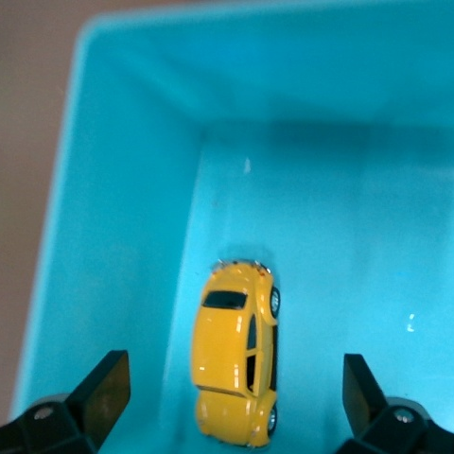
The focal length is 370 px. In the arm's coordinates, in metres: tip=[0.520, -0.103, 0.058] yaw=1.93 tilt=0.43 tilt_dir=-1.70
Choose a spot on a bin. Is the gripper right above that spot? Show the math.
Bin: pixel (63, 227)
Where the gripper would land: (283, 334)
Gap right in the picture ≈ -0.076 m
Gap up in the picture ≈ 0.063 m
Picture right, in the arm's axes = (cos(yaw), sin(yaw)) = (cos(1.93), sin(1.93)) = (-0.352, 0.936)
Picture up, in the arm's axes = (-sin(yaw), cos(yaw)) = (-0.936, -0.352)
Move = gap right × picture right + gap up × picture up = -0.076 × (-0.352, 0.936) + 0.063 × (-0.936, -0.352) = (-0.032, -0.093) m
Target = tip + move = (0.520, -0.103) + (-0.032, -0.093) = (0.488, -0.196) m
Distance to move = √((-0.032)² + (-0.093)²) = 0.098 m
Lined up (within 0.02 m)? 0.098 ≥ 0.02, so no
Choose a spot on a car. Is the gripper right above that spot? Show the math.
Car: pixel (236, 368)
Where the gripper would land: (283, 334)
Gap right in the picture ≈ -0.016 m
Gap up in the picture ≈ -0.012 m
Picture right, in the arm's axes = (cos(yaw), sin(yaw)) = (cos(1.93), sin(1.93)) = (-0.352, 0.936)
Picture up, in the arm's axes = (-sin(yaw), cos(yaw)) = (-0.936, -0.352)
Move = gap right × picture right + gap up × picture up = -0.016 × (-0.352, 0.936) + (-0.012) × (-0.936, -0.352) = (0.017, -0.011) m
Target = tip + move = (0.520, -0.103) + (0.017, -0.011) = (0.537, -0.114) m
Distance to move = √(0.017² + (-0.011)²) = 0.02025 m
Lined up (within 0.02 m)? 0.02025 ≥ 0.02, so no
